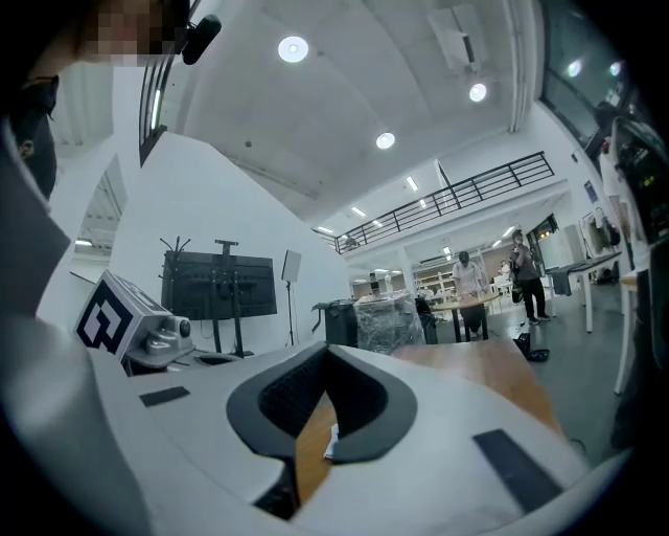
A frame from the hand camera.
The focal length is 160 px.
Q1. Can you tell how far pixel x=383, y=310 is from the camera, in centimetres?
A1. 129.8

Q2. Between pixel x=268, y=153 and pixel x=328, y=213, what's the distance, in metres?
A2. 3.380

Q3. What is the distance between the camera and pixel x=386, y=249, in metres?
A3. 4.523

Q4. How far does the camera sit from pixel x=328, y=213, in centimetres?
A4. 667.7

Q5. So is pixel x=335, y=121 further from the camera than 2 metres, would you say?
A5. yes

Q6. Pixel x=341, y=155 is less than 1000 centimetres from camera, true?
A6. yes

